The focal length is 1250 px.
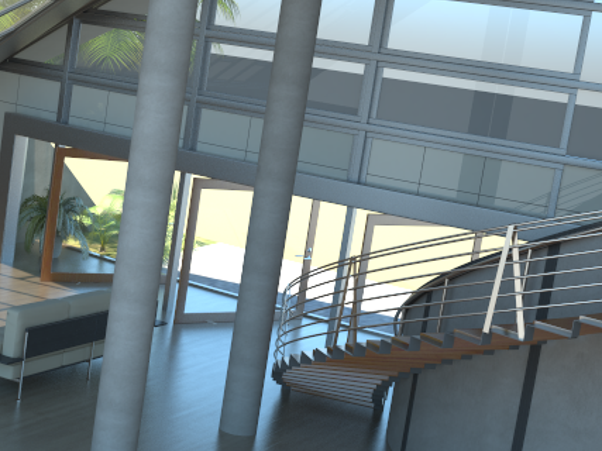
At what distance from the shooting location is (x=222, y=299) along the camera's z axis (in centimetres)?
1708

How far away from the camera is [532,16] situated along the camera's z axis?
14914 mm

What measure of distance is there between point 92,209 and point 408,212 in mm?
5202

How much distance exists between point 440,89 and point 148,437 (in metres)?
6.03

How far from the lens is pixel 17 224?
19.1m

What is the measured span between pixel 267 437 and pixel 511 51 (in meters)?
5.68

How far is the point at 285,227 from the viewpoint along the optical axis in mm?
12101

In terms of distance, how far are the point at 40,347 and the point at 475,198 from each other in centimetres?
576

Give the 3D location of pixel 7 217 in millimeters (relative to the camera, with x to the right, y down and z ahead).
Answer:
(-4446, -119, 18697)

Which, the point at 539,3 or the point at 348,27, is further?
the point at 348,27

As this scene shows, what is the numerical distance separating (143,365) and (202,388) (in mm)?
3682

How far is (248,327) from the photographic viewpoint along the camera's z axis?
12.1 m

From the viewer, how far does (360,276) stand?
15392 millimetres

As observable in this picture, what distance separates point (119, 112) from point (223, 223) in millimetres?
2362

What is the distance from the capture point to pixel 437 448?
1150 cm

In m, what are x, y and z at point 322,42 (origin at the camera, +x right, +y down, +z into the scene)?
(0.26, -2.32, 15.99)

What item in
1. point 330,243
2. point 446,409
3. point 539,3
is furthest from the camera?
point 330,243

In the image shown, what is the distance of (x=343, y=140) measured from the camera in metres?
15.9

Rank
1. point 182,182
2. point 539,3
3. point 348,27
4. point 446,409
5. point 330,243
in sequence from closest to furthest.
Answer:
1. point 446,409
2. point 539,3
3. point 348,27
4. point 182,182
5. point 330,243

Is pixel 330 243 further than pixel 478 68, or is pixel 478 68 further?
pixel 330 243

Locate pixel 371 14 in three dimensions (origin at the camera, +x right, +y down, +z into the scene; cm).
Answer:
(87, -262, 1569)

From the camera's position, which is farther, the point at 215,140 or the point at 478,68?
the point at 215,140

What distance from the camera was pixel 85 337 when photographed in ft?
43.0
